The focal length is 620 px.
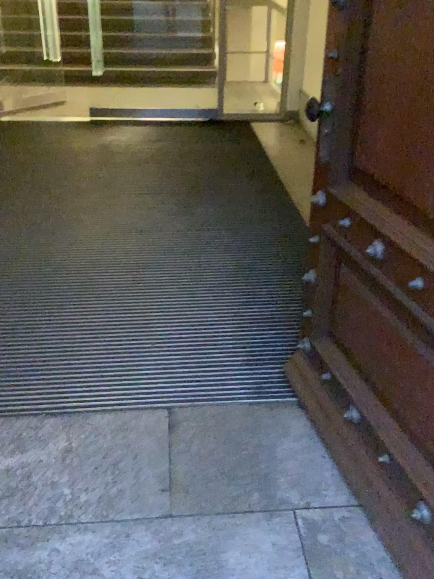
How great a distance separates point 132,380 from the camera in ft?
7.87

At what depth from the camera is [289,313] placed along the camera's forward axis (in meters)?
2.86

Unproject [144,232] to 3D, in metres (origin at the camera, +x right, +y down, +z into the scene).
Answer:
(-0.43, -0.34, 3.61)

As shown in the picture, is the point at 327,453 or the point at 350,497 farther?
the point at 327,453

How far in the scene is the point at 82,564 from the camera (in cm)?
170

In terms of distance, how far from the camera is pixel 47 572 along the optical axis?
5.50 feet

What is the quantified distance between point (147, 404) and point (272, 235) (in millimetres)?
1617

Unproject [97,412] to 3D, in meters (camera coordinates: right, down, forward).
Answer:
(-0.43, 0.44, 2.23)

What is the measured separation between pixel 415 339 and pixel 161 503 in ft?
2.93

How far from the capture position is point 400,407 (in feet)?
5.73

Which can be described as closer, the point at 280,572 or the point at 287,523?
the point at 280,572

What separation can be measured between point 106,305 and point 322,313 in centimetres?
112

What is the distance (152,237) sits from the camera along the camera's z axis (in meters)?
3.55

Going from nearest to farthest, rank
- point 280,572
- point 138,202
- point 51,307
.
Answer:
1. point 280,572
2. point 51,307
3. point 138,202

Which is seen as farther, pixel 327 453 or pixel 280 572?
pixel 327 453

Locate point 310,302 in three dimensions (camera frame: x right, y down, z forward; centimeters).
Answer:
(34, 5, 229)

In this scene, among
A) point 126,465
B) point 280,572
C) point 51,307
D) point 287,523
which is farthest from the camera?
point 51,307

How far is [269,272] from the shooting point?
3191mm

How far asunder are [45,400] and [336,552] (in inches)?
45.3

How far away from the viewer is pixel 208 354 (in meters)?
2.56

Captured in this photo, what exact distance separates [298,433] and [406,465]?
1.68ft

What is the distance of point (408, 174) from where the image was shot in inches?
61.0

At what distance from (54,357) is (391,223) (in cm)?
150
